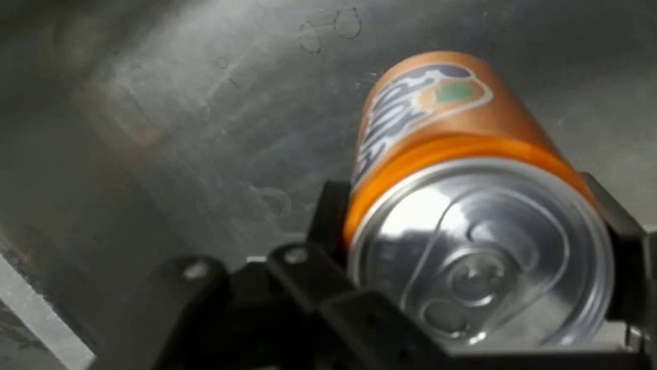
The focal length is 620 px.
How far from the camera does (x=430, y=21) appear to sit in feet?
1.01

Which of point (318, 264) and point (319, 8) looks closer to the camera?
point (318, 264)

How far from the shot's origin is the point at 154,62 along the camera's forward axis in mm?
335

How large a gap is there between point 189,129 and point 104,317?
11.2cm

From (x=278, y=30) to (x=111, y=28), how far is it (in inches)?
3.46

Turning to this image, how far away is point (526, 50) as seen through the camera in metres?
0.31

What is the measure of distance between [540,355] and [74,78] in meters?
0.30

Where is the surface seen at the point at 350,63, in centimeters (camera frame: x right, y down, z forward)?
(1.2, -6.4, 32.3)

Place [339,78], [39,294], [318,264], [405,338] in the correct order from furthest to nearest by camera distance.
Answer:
[339,78] > [39,294] > [318,264] > [405,338]

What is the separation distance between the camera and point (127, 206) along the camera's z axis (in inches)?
13.40

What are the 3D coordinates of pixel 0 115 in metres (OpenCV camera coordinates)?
(-0.146, -0.031, 0.277)

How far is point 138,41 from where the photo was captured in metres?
0.33

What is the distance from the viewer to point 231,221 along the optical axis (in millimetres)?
379

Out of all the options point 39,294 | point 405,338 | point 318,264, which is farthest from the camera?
point 39,294

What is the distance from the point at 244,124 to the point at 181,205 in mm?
65

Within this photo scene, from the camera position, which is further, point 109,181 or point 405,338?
point 109,181

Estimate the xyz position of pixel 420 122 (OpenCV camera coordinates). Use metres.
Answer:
(0.022, -0.015, 0.148)

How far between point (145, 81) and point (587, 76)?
0.764 feet

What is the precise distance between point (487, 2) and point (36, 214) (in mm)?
234

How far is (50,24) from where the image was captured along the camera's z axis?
0.30 meters

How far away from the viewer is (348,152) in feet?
1.14

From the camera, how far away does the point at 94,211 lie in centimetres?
31.6
